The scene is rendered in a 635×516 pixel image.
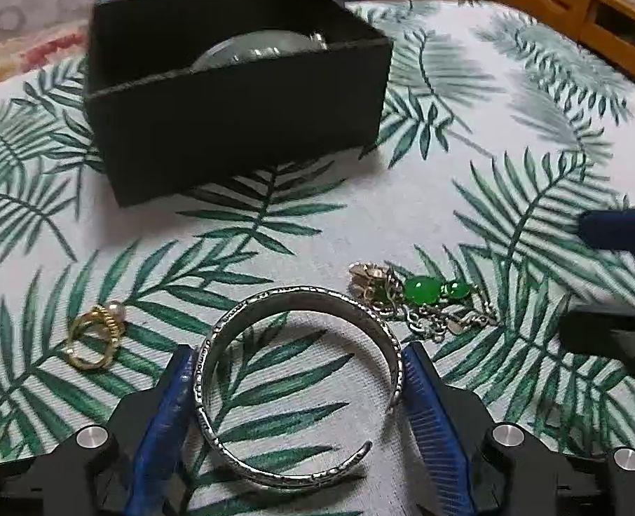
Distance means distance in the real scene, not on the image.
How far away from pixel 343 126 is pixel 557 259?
11.4 centimetres

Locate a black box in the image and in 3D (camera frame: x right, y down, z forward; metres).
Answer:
[232,90], at (-0.032, -0.063, 0.152)

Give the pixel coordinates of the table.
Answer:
[547,104]

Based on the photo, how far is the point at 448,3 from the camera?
1.219ft

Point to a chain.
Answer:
(425,296)

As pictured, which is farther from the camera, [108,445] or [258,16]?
[258,16]

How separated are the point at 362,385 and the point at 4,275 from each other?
0.492 feet

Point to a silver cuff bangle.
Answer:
[298,388]

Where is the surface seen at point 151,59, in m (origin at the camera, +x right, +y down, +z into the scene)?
(-0.102, -0.122, 0.232)

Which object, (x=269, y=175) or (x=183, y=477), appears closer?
(x=183, y=477)

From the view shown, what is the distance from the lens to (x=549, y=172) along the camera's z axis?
208 mm

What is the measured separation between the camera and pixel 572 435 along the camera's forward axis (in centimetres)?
12.1

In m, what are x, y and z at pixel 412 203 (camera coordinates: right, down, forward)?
(0.042, -0.024, 0.185)

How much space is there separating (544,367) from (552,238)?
0.07 meters

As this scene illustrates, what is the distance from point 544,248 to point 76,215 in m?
0.21

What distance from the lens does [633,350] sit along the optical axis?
93 millimetres

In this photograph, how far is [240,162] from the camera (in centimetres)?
18.2

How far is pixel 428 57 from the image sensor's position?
283mm

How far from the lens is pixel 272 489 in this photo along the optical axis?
0.361 feet

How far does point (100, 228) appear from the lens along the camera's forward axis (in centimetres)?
16.6

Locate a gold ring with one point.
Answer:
(95, 331)
